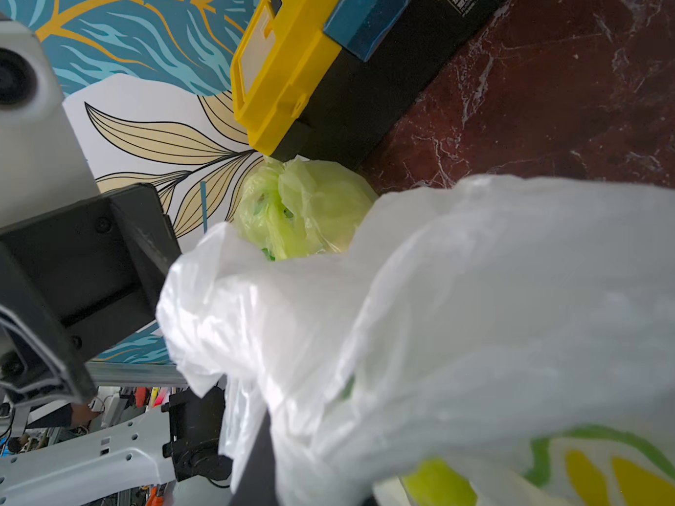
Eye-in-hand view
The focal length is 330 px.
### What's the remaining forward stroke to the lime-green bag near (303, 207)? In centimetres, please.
24.4

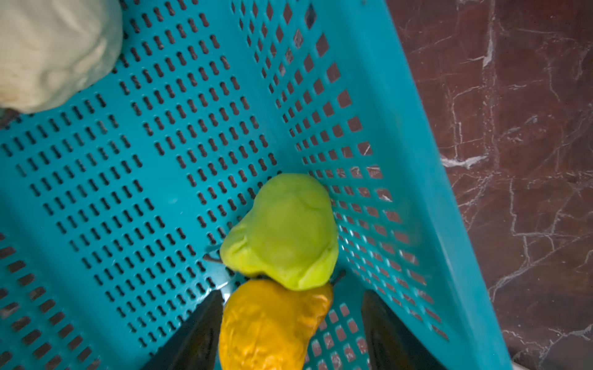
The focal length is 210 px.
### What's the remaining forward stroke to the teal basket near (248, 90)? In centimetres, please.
10.9

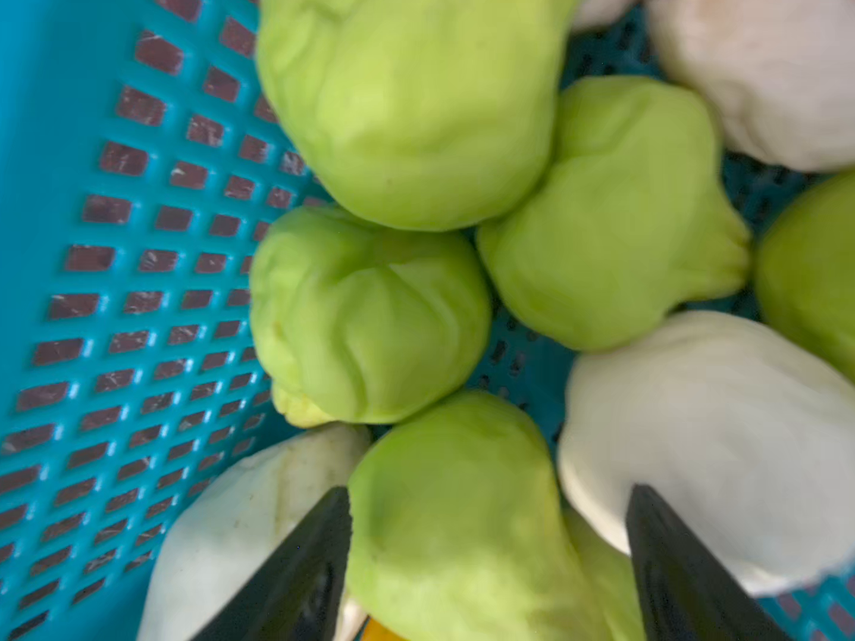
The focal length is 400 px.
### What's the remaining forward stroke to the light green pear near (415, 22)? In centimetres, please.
1.6

